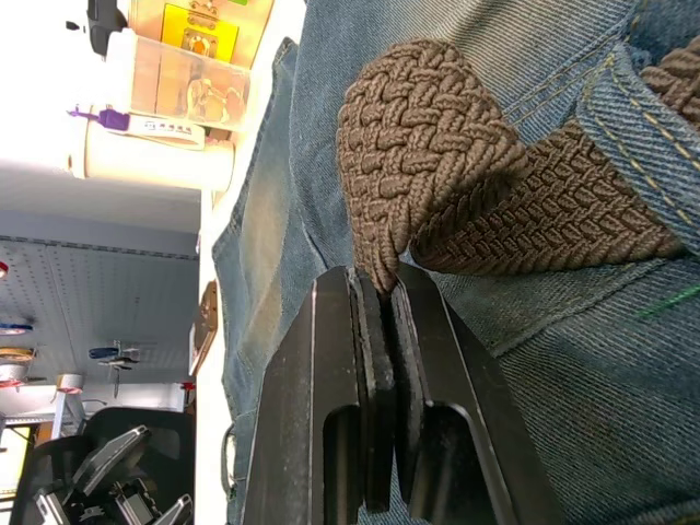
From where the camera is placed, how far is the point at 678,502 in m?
0.075

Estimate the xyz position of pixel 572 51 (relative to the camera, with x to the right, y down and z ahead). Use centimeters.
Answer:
(5.6, -5.1, 10.7)

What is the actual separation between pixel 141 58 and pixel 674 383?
47.6cm

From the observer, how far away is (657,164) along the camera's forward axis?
0.072 meters

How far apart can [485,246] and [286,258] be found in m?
0.189

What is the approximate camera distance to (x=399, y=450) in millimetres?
65

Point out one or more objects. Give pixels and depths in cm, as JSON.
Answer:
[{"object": "braided belt", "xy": [438, 142], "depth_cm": 7.6}]

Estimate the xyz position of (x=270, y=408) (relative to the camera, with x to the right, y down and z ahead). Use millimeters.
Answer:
(-11, 22, 60)

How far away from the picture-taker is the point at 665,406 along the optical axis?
0.251 ft

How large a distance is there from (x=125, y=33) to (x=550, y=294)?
48.0cm

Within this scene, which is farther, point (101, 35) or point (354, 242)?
point (101, 35)

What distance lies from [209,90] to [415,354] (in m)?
0.460

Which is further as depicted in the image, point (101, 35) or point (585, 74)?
point (101, 35)

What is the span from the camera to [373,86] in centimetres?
8.4

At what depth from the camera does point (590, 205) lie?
8.2 centimetres

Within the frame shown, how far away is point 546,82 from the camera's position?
0.374ft

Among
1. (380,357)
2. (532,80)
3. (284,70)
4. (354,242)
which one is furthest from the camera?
(284,70)

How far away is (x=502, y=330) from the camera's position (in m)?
0.103
